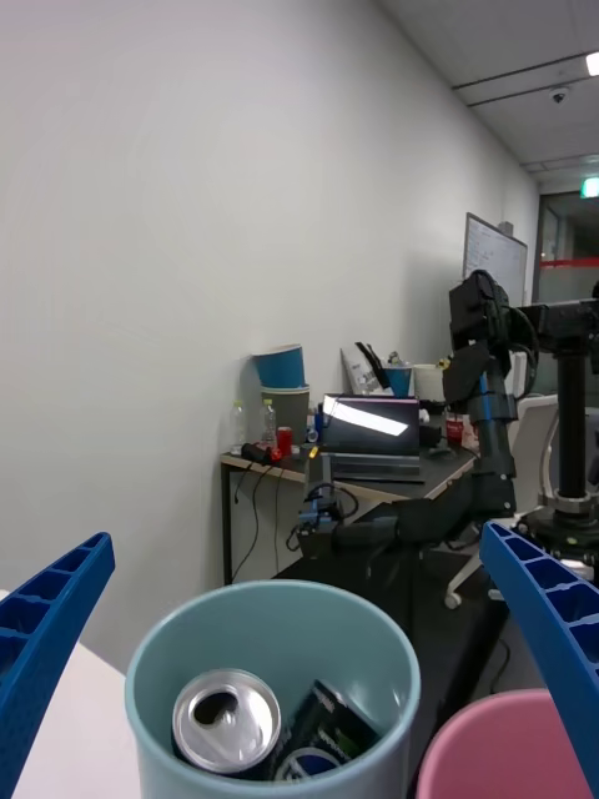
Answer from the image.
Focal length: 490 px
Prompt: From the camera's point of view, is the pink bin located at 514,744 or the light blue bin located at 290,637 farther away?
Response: The light blue bin.

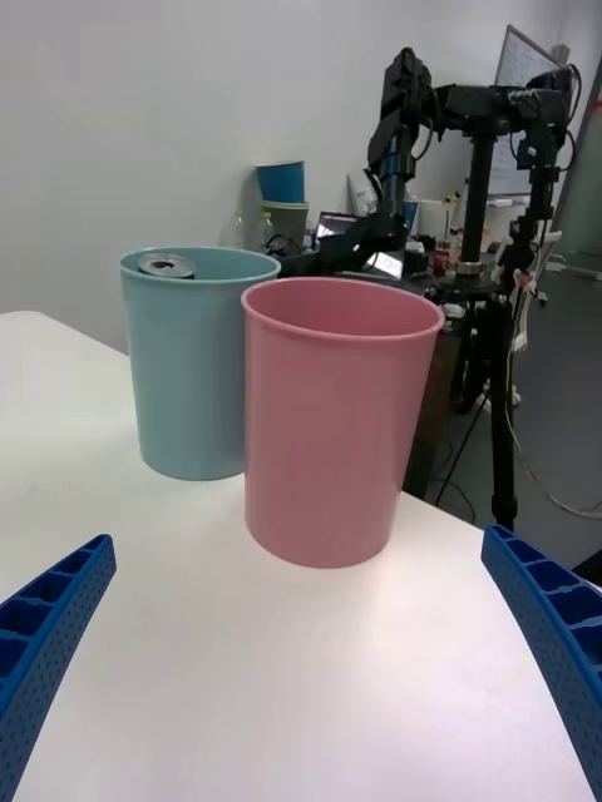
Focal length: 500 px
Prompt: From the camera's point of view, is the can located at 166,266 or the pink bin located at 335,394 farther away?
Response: The can.

